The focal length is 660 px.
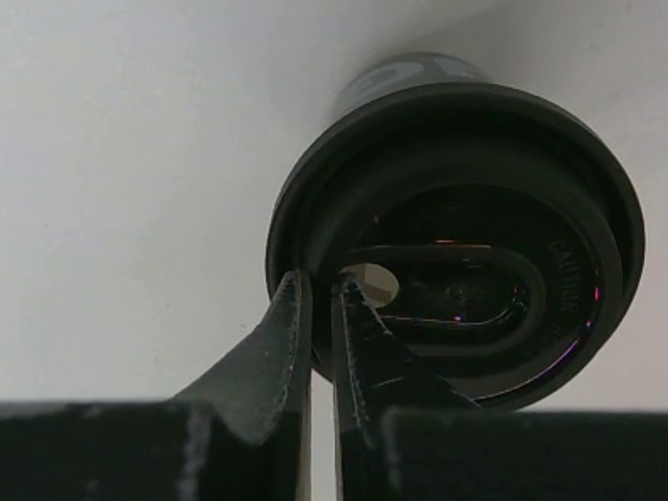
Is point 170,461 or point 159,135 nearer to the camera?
point 170,461

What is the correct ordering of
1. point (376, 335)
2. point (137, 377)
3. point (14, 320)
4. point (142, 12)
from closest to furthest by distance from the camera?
1. point (376, 335)
2. point (142, 12)
3. point (14, 320)
4. point (137, 377)

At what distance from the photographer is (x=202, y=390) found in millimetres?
85

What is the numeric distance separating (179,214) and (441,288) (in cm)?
12.6

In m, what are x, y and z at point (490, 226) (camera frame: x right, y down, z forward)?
(0.035, -0.006, 0.150)

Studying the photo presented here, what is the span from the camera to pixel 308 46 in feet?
0.72

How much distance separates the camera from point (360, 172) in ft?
0.47

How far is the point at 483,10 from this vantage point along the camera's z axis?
0.721ft

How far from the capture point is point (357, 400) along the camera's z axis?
0.08 m

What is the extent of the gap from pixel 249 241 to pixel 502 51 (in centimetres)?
11.8

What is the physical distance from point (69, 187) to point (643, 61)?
8.46 inches

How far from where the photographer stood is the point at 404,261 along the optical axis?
0.15 m

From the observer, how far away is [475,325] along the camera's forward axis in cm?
16.3

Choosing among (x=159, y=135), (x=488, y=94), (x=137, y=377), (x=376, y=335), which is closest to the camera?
(x=376, y=335)

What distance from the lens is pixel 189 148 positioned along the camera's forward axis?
0.773 ft

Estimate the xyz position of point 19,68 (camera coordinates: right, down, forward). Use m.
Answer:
(-0.105, -0.061, 0.213)

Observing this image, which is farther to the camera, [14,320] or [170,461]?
[14,320]

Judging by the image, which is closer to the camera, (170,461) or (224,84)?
(170,461)

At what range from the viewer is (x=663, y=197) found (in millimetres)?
269

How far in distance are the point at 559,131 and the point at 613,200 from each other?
2.3 cm

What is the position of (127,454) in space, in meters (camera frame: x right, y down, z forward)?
(-0.010, 0.010, 0.033)

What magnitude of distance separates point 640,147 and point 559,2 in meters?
0.07

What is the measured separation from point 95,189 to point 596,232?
0.573 feet
